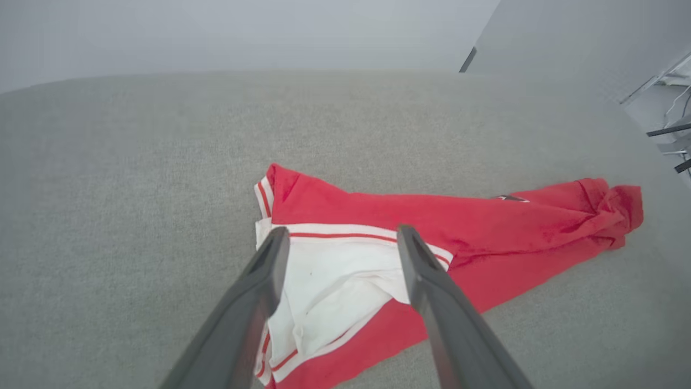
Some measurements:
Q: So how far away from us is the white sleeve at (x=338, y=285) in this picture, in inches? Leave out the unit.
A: 8.7
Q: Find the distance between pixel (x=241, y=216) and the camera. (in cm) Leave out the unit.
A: 26.0
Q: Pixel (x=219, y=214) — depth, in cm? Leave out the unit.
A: 25.8
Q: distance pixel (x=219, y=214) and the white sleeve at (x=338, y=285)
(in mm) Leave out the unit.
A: 131
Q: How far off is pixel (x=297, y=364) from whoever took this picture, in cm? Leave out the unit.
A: 20.5
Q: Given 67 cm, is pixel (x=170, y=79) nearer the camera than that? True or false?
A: true
